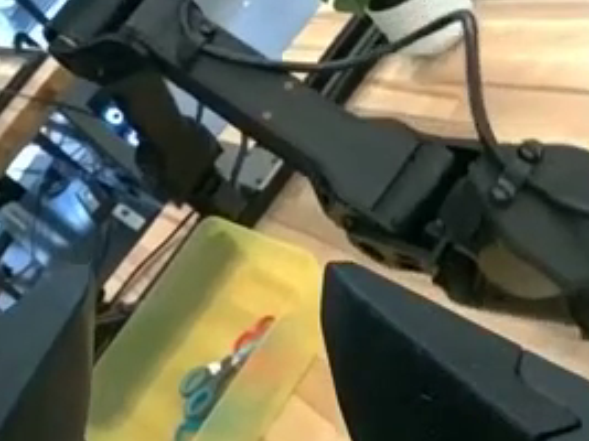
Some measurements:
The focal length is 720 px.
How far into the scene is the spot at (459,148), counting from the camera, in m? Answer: It's roughly 0.417 meters from the lens.
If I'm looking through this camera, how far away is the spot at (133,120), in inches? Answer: Estimated at 24.6 inches.
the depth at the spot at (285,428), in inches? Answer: It's about 24.8 inches away.
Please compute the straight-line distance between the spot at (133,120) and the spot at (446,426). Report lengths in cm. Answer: I'd say 57.5 centimeters.
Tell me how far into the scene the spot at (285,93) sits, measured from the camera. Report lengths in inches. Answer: About 17.1 inches.
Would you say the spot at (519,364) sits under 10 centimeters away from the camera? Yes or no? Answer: yes
